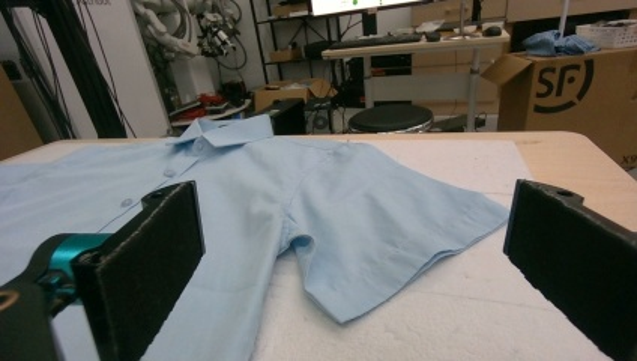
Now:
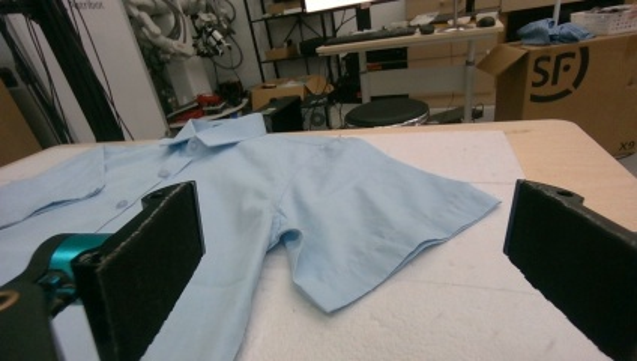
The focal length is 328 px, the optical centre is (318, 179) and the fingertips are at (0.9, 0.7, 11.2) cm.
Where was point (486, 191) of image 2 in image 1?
[499, 202]
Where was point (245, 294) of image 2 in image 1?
[255, 300]
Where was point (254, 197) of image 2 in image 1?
[263, 201]
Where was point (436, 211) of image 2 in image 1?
[449, 221]
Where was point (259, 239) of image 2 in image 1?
[269, 244]
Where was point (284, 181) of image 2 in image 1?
[293, 185]
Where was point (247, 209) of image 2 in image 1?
[256, 213]
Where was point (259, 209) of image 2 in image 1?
[268, 213]
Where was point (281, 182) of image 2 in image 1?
[290, 186]
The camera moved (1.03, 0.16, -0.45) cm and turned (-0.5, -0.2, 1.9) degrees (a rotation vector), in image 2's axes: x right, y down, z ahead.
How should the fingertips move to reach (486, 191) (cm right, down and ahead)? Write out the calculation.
Same point in image 1: (499, 202)
Lens distortion: small
With the camera's turn undone = (499, 202) rotated by (0.5, 0.2, -1.9) degrees = (501, 193)
Parallax in x = 501 - 486 = 15 px
Pixels from centre = 501 - 318 = 183 px
Depth = (focal length × move right - pixels from centre × move ahead) / parallax = (328 × 1.03 - 183 × (-0.45)) / 15 = (337.84 - (-82.35)) / 15 = 420.19 / 15 = 28.0 cm
Right of the camera = (x - centre x) × depth / focal length = (486 - 318) × 28.0 / 328 = 14.3 cm
Down from the camera = (y - centre y) × depth / focal length = (191 - 179) × 28.0 / 328 = 1.0 cm
From the fingertips = (right, down, depth) - fingertips = (14.3, 1.0, 28.0) - (0.9, 0.7, 11.2) = (13.4, 0.3, 16.8) cm
Between the fingers? no
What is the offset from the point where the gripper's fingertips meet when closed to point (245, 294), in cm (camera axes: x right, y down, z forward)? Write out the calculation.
Same point in image 1: (255, 300)
Lens distortion: small
With the camera's turn undone = (255, 300) rotated by (0.5, 0.2, -1.9) degrees = (260, 299)
Parallax in x = 260 - 245 = 15 px
Pixels from centre = 260 - 318 = -58 px
Depth = (focal length × move right - pixels from centre × move ahead) / parallax = (328 × 1.03 - (-58) × (-0.45)) / 15 = (337.84 - 26.1) / 15 = 311.74 / 15 = 20.8 cm
Right of the camera = (x - centre x) × depth / focal length = (245 - 318) × 20.8 / 328 = -4.6 cm
Down from the camera = (y - centre y) × depth / focal length = (294 - 179) × 20.8 / 328 = 7.3 cm
From the fingertips = (right, down, depth) - fingertips = (-4.6, 7.3, 20.8) - (0.9, 0.7, 11.2) = (-5.5, 6.6, 9.6) cm
Between the fingers? no
